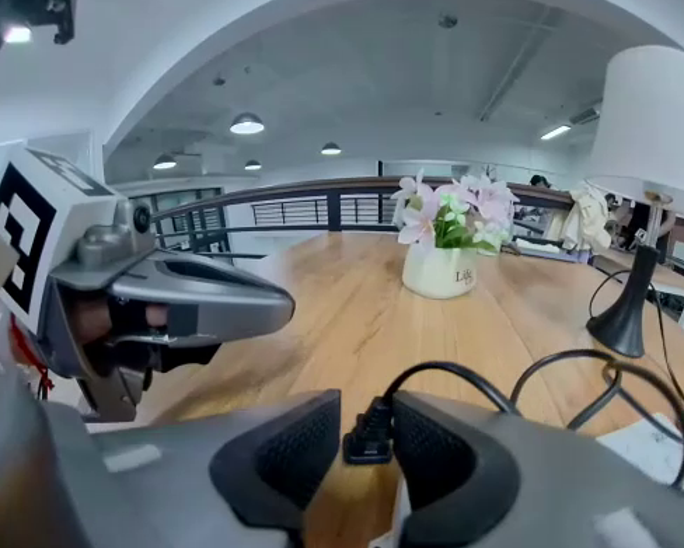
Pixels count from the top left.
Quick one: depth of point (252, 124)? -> I'd say 2713mm.
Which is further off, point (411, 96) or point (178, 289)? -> Probably point (411, 96).
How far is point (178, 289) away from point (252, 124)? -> Close to 3655mm.
